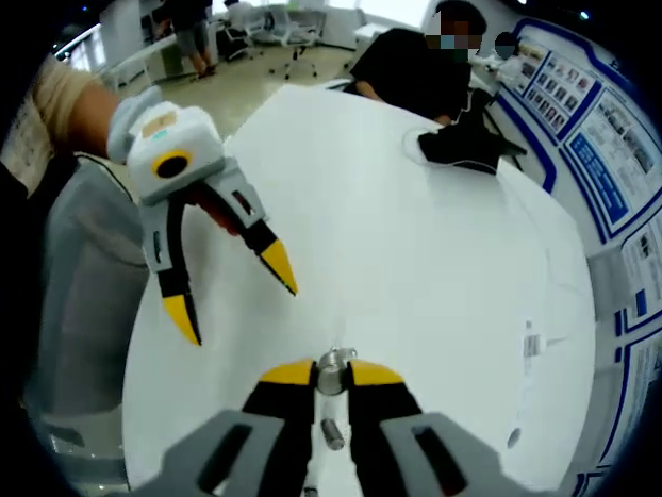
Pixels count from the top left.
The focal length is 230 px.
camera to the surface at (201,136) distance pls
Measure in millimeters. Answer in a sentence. The z-distance from the camera to the surface at (201,136) is 112 mm.
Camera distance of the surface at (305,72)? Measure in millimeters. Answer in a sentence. The camera is separated from the surface at (305,72) by 2042 mm.
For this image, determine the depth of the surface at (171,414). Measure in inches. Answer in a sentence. The depth of the surface at (171,414) is 5.9 in.
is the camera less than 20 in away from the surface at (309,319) yes
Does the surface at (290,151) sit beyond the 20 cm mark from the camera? yes
